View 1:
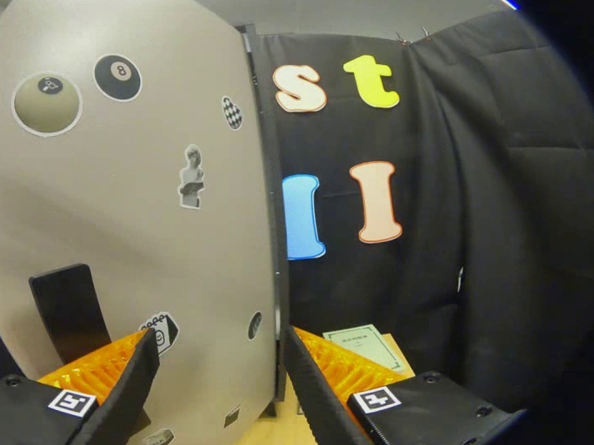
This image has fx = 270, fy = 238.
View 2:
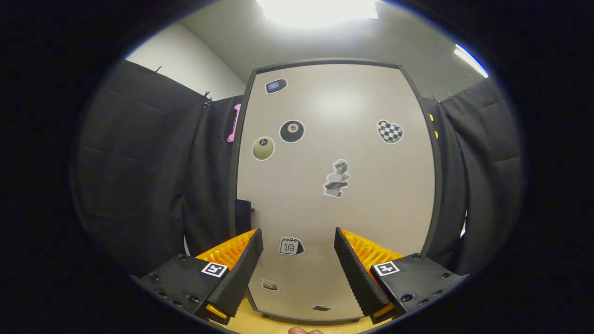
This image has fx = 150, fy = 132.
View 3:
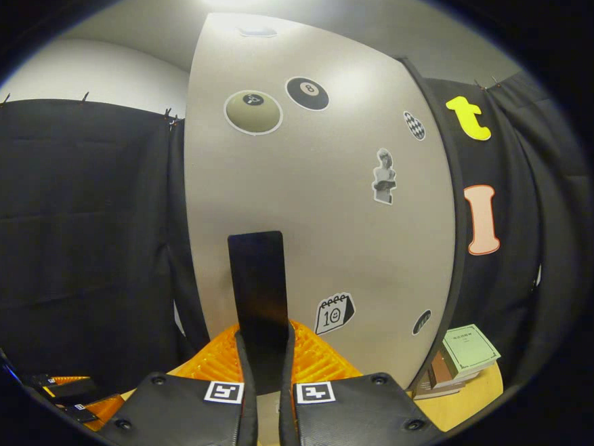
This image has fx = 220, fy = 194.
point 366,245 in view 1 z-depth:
81 cm
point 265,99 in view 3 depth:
16 cm
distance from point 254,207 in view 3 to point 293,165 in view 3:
5 cm
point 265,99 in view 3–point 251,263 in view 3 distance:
16 cm
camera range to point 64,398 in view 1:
4 cm
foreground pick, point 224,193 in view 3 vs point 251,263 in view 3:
point 251,263 in view 3
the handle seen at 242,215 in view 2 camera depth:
22 cm
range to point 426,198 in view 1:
79 cm
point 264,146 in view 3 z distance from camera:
16 cm
